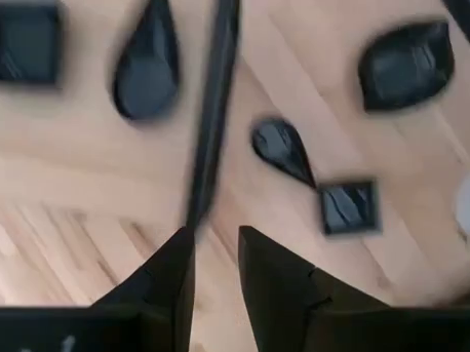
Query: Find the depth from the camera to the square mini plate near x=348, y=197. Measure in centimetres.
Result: 36.3
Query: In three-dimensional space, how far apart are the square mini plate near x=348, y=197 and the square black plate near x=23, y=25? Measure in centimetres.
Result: 34.4
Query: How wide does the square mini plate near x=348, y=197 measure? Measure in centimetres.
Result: 6.1
